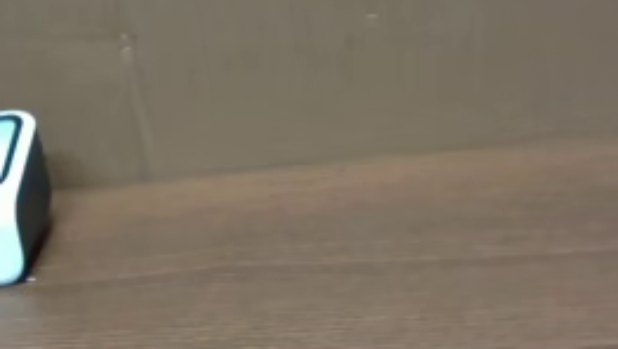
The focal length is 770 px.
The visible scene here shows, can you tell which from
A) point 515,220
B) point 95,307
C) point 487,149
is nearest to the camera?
point 95,307

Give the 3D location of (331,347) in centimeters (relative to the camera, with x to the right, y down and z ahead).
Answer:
(1.1, 9.2, 41.0)

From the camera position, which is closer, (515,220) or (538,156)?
(515,220)

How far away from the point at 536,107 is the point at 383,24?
0.133m

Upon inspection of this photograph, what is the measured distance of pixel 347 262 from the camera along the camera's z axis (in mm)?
488

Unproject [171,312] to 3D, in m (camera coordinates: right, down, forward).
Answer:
(-0.084, 0.084, 0.455)

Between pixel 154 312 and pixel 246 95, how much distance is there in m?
0.221

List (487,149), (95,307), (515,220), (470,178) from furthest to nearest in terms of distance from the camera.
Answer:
1. (487,149)
2. (470,178)
3. (515,220)
4. (95,307)

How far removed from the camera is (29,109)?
2.043 ft

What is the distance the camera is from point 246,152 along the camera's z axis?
0.635 metres

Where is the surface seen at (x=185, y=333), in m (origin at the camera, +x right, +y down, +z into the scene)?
(-0.072, 0.092, 0.433)

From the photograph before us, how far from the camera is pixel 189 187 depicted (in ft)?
2.023

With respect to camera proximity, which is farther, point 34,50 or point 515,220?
point 34,50

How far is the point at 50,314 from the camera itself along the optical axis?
0.464 meters

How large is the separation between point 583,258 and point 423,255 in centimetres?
8.9

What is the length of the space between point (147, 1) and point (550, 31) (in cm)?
29.8

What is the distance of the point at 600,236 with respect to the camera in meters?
0.487

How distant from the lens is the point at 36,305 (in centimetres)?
47.4

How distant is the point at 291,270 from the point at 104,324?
12.1 cm

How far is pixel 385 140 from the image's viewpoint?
628mm

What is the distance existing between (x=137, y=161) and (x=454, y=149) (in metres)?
0.257

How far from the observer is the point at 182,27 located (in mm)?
593

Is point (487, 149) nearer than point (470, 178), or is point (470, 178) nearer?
point (470, 178)
